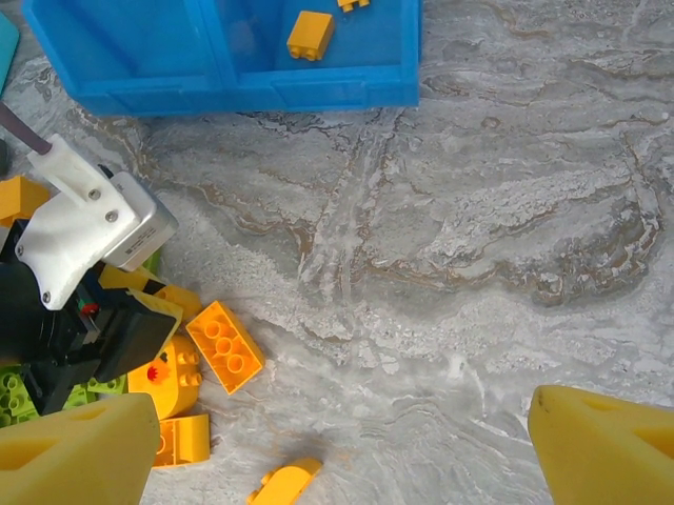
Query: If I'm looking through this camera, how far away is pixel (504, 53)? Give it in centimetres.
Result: 34.7 cm.
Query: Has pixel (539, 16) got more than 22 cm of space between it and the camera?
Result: Yep.
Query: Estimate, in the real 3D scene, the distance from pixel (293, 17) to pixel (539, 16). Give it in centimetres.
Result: 22.5 cm.
